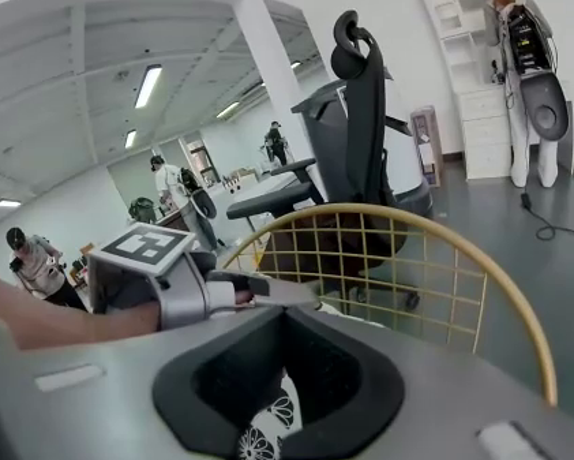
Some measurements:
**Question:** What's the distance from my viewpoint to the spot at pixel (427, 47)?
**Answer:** 129.1 cm

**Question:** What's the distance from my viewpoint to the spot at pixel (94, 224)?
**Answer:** 424.1 cm

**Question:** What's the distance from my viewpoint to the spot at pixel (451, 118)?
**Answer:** 155.4 cm

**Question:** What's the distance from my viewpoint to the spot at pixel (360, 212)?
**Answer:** 25.5 cm

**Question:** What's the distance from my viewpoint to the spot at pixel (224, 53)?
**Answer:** 235.6 cm

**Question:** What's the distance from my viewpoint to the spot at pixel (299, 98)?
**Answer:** 172.1 cm

